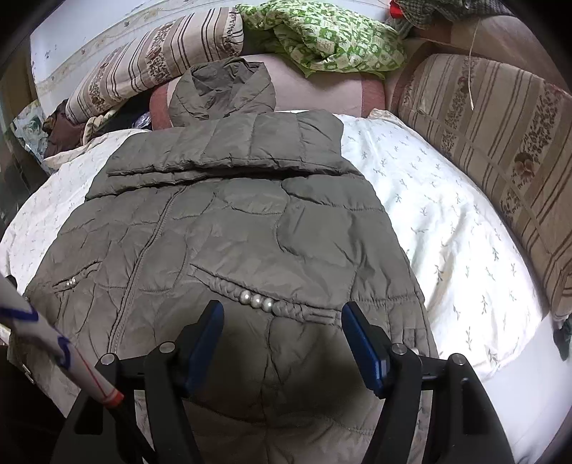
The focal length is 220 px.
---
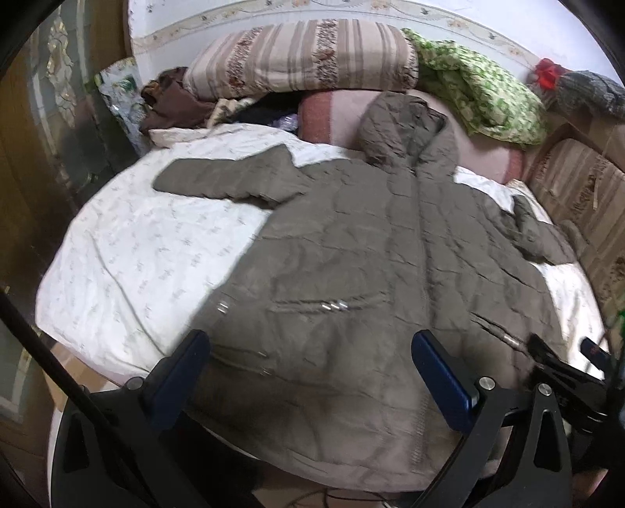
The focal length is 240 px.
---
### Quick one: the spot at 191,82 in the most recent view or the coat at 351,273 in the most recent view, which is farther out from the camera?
the spot at 191,82 in the most recent view

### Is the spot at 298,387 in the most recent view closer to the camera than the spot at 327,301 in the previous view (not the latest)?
no

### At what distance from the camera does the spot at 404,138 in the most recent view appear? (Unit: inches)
22.0 inches

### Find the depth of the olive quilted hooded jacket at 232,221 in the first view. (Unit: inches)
8.8 inches

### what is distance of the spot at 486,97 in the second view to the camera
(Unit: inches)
16.2 inches

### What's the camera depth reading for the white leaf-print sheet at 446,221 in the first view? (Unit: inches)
10.2 inches

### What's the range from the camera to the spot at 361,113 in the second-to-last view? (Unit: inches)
23.4 inches

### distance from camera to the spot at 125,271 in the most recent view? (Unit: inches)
12.7 inches

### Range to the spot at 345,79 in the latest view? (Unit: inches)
22.0 inches

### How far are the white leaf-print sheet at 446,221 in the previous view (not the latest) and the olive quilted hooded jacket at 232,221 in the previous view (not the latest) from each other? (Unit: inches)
11.8 inches

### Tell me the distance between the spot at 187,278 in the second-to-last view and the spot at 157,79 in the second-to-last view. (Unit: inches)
29.0 inches

